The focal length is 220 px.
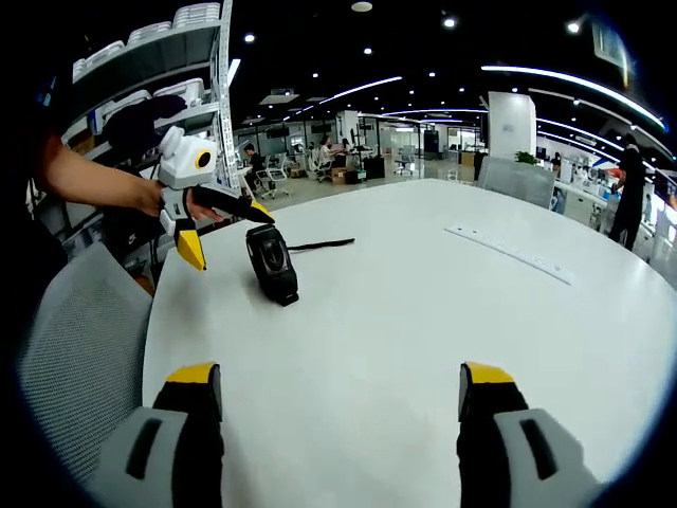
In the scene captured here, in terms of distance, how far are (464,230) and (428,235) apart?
9.8cm

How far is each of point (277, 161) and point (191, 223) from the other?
18.087 feet

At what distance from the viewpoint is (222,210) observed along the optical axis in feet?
0.970

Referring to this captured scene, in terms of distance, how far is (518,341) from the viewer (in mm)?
178

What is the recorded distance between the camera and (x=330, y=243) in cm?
41.2

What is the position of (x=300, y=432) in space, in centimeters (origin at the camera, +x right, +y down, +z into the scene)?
(-3.2, 13.2, 13.4)

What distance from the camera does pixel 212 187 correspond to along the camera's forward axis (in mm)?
274

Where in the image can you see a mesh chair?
(79,349)

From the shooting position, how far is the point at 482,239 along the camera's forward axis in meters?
0.391

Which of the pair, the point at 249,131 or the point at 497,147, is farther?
the point at 249,131

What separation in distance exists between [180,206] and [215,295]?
148 millimetres

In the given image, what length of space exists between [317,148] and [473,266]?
5.660 metres

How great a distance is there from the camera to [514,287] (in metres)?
0.256

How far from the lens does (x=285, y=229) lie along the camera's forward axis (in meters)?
0.513

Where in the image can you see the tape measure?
(273, 264)

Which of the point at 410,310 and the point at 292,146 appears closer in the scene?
the point at 410,310

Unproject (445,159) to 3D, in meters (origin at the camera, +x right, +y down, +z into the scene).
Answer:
(2.789, -2.776, 5.166)

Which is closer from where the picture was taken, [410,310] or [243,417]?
[243,417]

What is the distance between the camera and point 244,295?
0.970 ft
